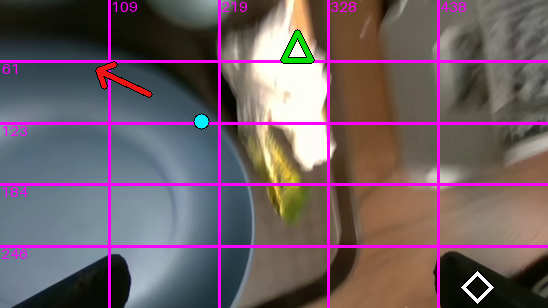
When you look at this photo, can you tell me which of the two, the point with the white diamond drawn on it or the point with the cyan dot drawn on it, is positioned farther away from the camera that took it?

point with the cyan dot drawn on it

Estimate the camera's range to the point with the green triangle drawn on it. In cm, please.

23.3

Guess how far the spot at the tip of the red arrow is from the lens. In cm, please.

17.3

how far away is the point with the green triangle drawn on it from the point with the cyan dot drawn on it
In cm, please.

9.1

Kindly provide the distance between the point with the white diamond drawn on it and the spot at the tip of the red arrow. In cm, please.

18.8

